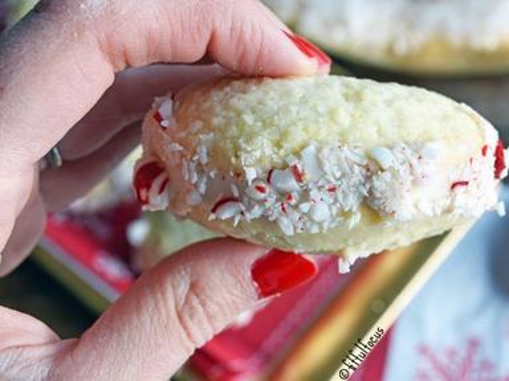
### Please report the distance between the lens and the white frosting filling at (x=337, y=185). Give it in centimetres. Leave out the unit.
24.3

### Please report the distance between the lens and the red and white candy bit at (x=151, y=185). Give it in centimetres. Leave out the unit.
26.3

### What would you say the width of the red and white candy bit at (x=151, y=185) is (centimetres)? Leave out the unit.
0.7

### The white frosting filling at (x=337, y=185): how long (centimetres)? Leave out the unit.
6.8

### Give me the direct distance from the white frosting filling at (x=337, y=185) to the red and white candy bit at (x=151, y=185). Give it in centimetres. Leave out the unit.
4.3

